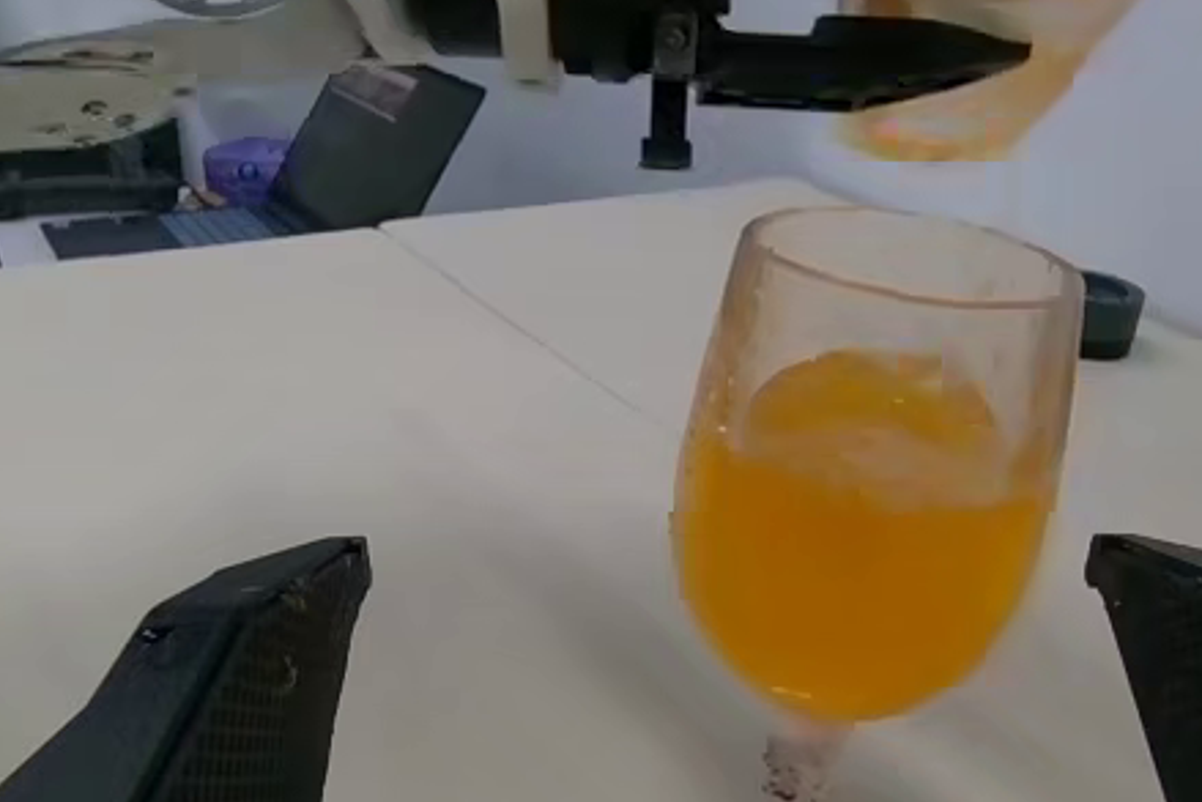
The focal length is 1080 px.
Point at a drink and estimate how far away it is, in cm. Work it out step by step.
Location: (858, 524)
Edge pixels: (696, 613), (1017, 453)
Apparent size = sqrt((1017 - 696)**2 + (613 - 453)**2) = 359 px
True size ~ 6.4 cm
Depth = focal length * true size / apparent size = 1080 * 6.4 / 359 = 19.3 cm
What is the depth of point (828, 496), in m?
0.18
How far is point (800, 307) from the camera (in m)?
0.17
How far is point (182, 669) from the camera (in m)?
0.07
